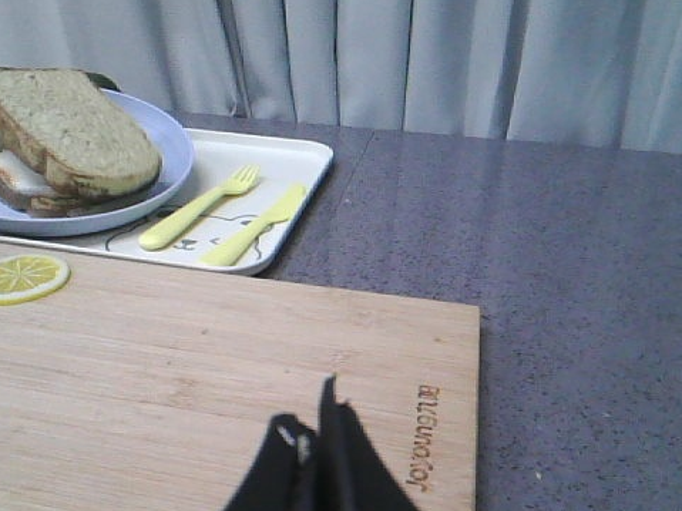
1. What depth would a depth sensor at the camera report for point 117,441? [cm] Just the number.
31.1
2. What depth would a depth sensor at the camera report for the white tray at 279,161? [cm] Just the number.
66.7
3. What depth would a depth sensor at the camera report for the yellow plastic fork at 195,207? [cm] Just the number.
55.1
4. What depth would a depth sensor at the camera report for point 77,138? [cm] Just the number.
52.1
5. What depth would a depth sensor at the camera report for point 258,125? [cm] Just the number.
77.8
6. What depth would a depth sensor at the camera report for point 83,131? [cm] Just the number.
53.1
